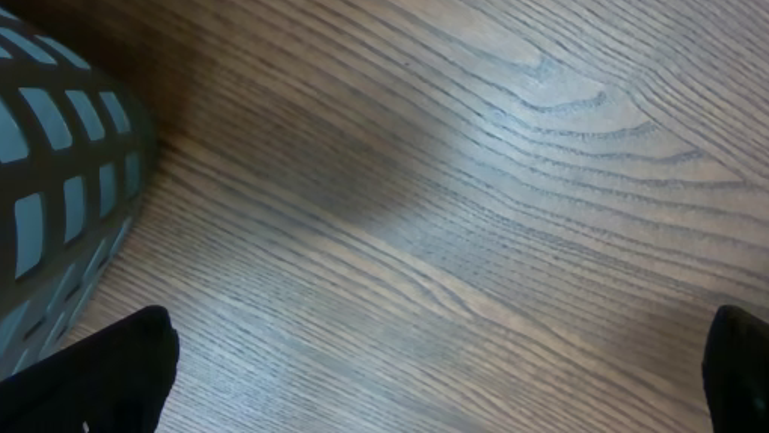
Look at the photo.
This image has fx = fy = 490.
Q: The grey basket at x=42, y=132, left or right of the fingertips, and how much?
A: Left by 10.0 centimetres
Q: Find the depth of the grey basket at x=42, y=132.
A: Around 13.1 centimetres
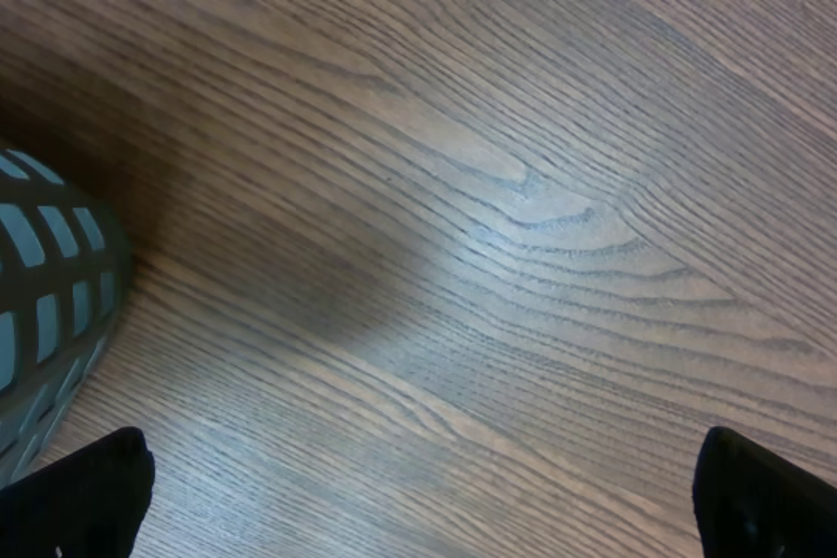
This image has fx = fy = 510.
Q: The grey basket at x=14, y=248, left or right of the fingertips, and how much?
A: Left by 10.0 centimetres
Q: Find the depth of the grey basket at x=14, y=248.
A: Around 13.1 centimetres
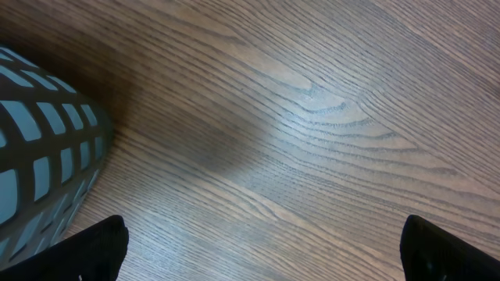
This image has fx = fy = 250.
Q: The grey basket at x=55, y=123, left or right of the fingertips, and how much?
A: Left by 10.6 centimetres
Q: Find the depth of the grey basket at x=55, y=123.
A: Around 13.6 centimetres
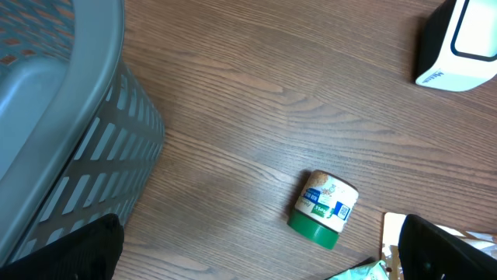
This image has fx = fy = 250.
Q: The grey basket at x=81, y=125, left or right of the fingertips, and how much?
A: Left by 6.5 centimetres
Q: Find the depth of the jar at x=320, y=215.
A: Around 30.6 centimetres
